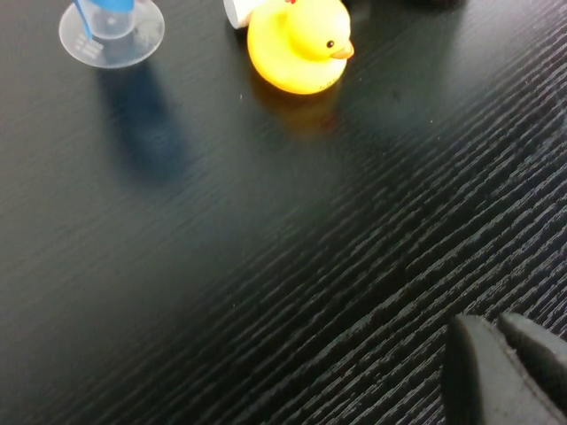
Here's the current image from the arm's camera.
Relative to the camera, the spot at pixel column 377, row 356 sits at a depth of 20 centimeters.
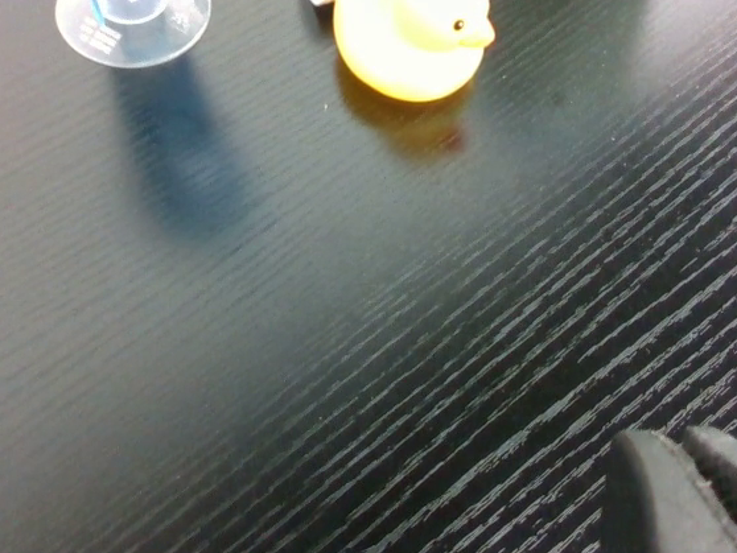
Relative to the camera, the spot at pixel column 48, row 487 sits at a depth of 20 centimeters.
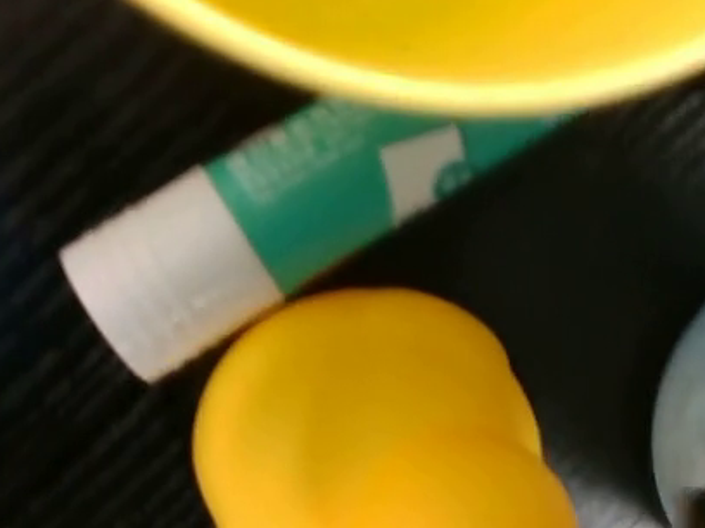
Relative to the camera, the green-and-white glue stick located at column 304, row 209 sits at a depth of 13 centimeters.
